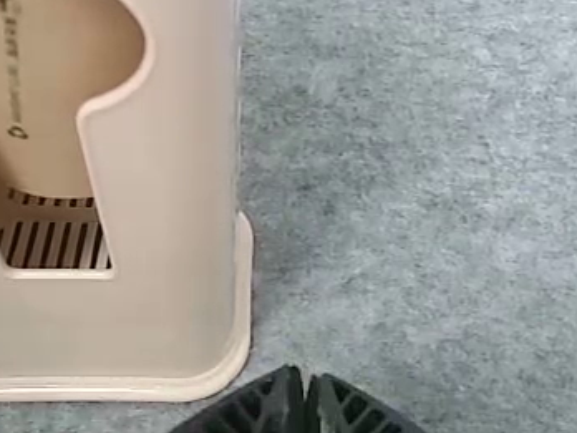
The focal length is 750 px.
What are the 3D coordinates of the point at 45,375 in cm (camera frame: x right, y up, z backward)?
(-5.5, -3.6, -17.4)

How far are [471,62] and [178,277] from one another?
0.494ft

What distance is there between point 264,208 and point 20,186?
9.0 cm

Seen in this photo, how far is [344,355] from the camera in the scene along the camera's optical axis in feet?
0.63

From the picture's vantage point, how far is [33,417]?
178 mm

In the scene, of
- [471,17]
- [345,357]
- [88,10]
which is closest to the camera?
[88,10]

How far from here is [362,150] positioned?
0.23 metres

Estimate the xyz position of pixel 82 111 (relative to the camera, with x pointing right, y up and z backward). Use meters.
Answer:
(-0.032, 0.016, -0.121)

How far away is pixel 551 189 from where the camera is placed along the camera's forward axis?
22.4 centimetres

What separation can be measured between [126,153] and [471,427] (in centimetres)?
10.8

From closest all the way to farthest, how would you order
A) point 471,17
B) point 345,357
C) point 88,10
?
1. point 88,10
2. point 345,357
3. point 471,17

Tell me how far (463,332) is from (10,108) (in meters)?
0.12

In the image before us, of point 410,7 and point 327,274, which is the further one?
point 410,7

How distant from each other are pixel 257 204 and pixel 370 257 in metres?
0.04

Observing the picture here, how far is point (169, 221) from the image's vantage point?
0.457ft

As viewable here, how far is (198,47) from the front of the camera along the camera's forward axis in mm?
118

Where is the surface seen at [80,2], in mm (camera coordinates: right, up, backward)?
(-29, 30, -110)

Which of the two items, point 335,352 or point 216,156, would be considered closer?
point 216,156

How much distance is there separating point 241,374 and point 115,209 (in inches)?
2.69

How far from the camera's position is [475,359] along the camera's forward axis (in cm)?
19.0

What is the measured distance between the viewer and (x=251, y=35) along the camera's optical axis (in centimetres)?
26.4

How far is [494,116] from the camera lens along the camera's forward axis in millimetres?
241

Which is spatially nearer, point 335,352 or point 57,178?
point 57,178
